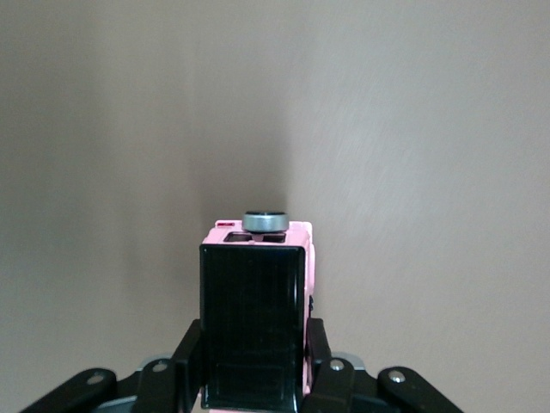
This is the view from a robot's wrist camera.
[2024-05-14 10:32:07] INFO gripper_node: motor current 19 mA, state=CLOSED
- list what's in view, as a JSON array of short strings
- ["pink and black boxy object with a silver knob-like part", "black gripper fingers", "plain grey-beige surface"]
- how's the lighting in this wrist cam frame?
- Soft and fairly dim, with a faint shadow on the plain background and darker corners.
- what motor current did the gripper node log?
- 19 mA
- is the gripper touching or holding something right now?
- Yes, looks like it.
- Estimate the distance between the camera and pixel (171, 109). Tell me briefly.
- Close to 0.208 m.
